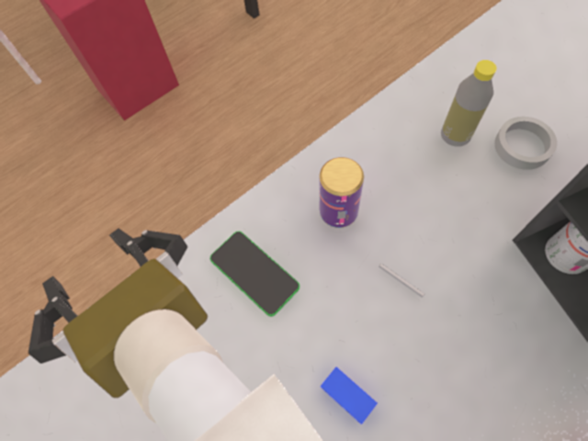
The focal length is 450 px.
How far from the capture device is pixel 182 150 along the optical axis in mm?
1860

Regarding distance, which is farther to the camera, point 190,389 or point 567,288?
point 567,288

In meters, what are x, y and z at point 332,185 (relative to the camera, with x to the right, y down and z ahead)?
(0.055, -0.051, 0.656)

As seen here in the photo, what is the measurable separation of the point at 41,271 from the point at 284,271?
4.316 feet

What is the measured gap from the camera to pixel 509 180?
780 millimetres

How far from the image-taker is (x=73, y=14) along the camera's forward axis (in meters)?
1.474

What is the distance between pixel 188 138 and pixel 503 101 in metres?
1.333

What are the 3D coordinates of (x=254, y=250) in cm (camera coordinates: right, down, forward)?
(-6.4, 4.9, 74.2)

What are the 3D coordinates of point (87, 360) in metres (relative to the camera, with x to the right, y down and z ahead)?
(-0.125, 0.085, 0.273)

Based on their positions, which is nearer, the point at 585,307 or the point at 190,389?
the point at 190,389

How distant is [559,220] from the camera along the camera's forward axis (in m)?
0.735

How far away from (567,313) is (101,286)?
4.788 feet

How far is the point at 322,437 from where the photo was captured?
62.6 centimetres

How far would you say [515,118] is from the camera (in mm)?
806

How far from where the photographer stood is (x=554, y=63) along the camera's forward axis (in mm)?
884

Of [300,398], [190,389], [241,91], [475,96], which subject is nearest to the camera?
[190,389]

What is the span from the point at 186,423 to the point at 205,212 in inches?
61.03

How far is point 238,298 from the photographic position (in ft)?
2.354

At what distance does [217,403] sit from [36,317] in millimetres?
212

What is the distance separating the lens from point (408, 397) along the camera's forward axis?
25.29 inches

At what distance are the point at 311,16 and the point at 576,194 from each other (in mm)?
1829

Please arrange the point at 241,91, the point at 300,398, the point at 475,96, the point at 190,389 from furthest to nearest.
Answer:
the point at 241,91, the point at 475,96, the point at 300,398, the point at 190,389
